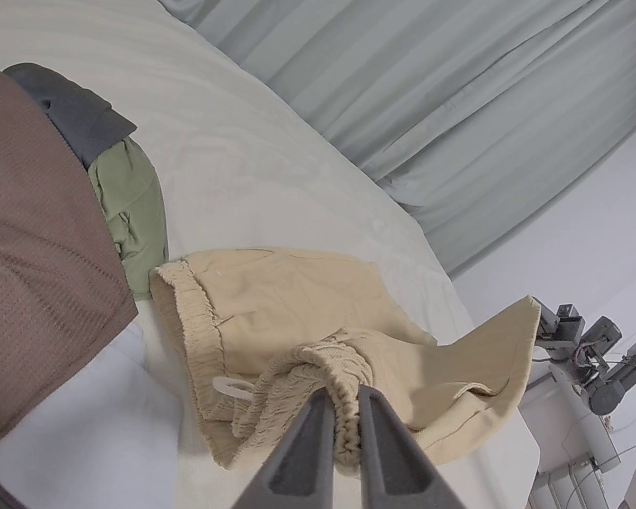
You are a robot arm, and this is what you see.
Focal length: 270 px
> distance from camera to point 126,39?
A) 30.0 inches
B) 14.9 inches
B
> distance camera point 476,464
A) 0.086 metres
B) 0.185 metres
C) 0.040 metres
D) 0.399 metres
D
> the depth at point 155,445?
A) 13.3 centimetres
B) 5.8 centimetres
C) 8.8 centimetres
A
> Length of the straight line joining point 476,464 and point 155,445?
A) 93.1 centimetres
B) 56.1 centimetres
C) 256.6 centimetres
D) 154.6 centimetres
B
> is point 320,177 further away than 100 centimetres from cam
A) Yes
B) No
B
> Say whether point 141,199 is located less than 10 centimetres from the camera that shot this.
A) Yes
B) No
B
